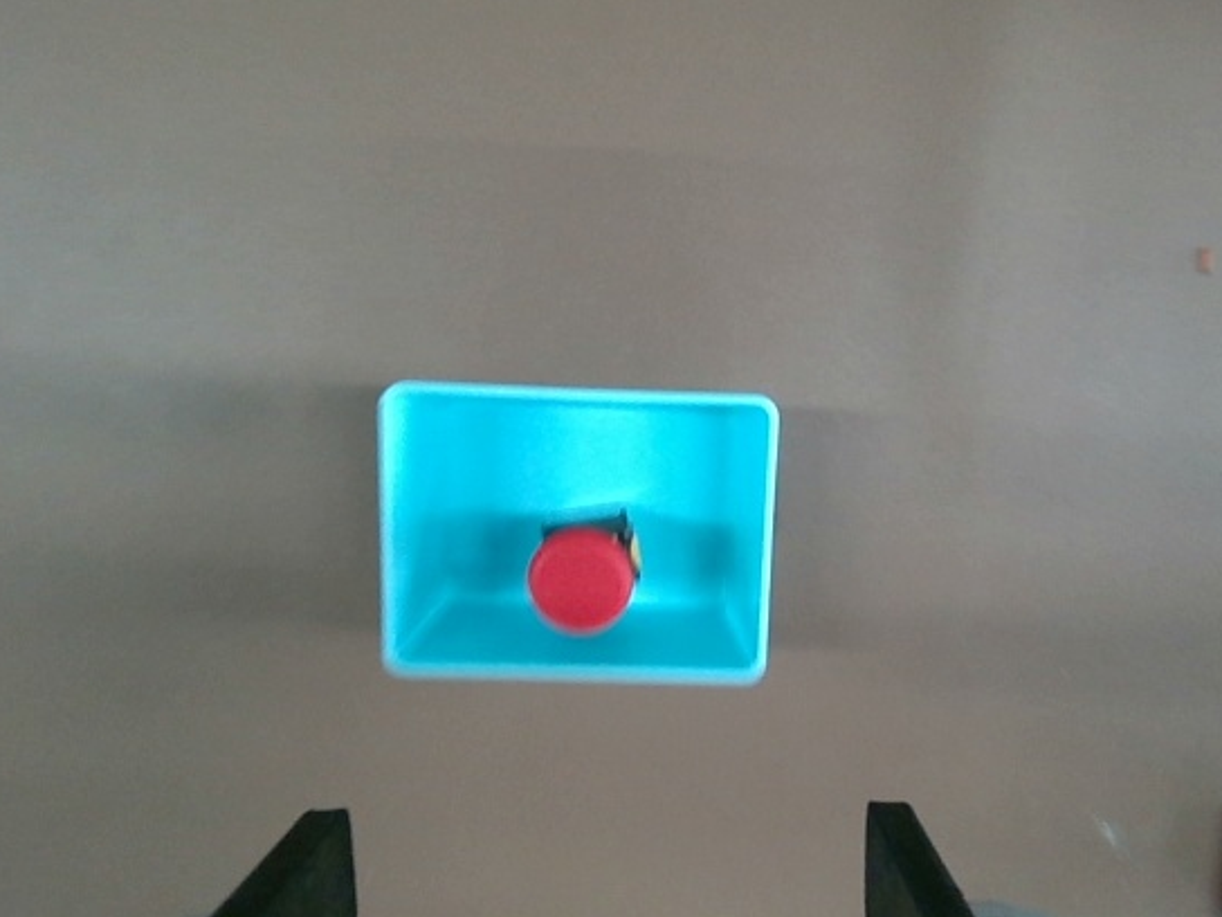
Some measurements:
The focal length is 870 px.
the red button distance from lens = 31 centimeters
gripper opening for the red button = 4 centimeters
